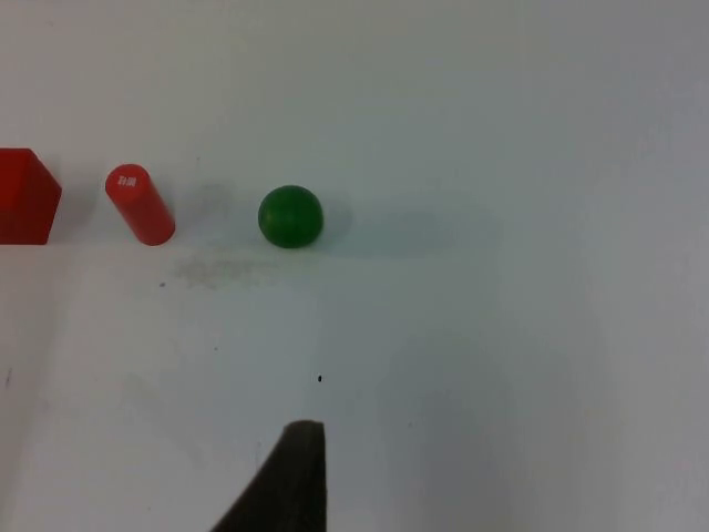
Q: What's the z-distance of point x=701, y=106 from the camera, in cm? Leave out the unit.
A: 52.2
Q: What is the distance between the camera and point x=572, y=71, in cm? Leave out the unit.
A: 54.5
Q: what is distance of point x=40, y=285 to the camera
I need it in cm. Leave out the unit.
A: 47.6
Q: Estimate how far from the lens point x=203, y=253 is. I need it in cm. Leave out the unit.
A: 48.3
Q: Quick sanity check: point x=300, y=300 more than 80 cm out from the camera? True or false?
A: false
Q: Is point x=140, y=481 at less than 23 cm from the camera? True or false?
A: false
